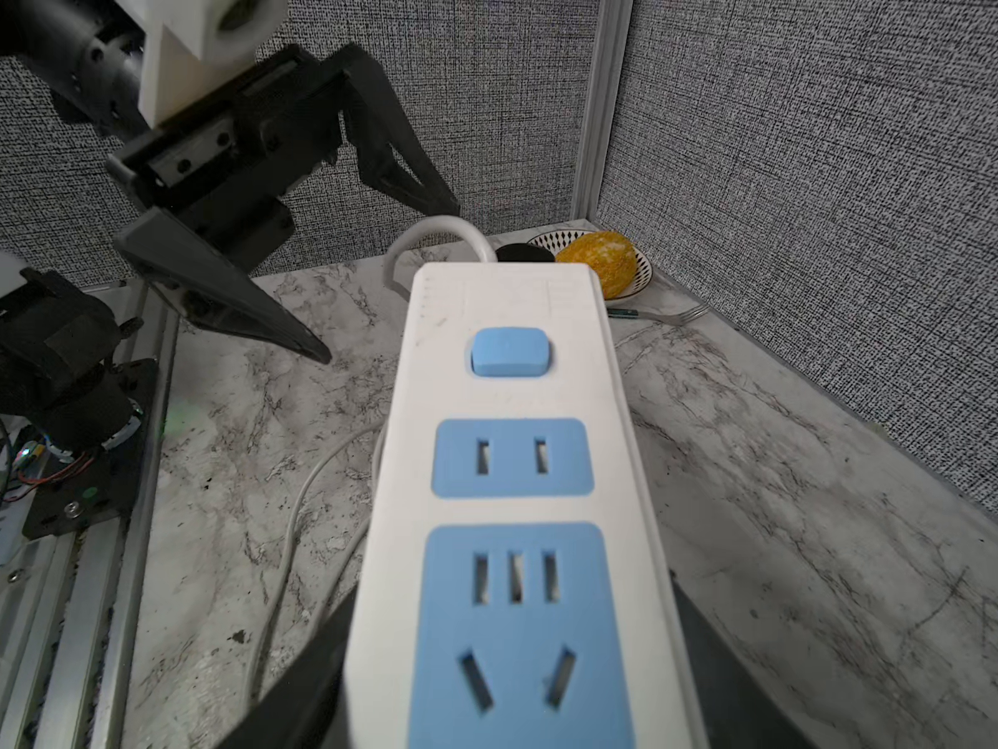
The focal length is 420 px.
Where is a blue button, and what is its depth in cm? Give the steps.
Location: (509, 352)
Edge pixels: (471, 352), (549, 352)
Apparent span = 549 - 471 = 78 px
True span ≈ 2.1 cm
Distance = focal length * true span / apparent span = 420 * 2.1 / 78 = 11.3 cm
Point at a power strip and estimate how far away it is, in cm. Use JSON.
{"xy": [518, 635], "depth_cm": 7.6}
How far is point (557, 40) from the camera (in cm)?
71.1
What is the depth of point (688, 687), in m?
0.07
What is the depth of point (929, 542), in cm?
39.9
